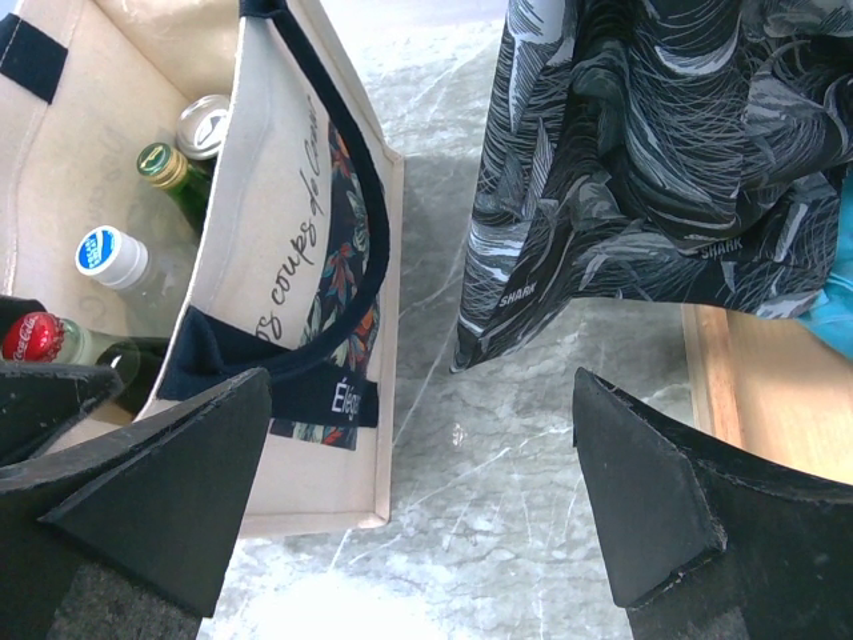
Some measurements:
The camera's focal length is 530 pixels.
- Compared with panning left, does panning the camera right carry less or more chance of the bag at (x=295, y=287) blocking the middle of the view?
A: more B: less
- B: less
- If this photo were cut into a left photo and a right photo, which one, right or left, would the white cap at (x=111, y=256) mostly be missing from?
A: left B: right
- B: right
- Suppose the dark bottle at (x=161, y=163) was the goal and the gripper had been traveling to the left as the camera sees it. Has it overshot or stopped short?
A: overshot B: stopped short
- B: stopped short
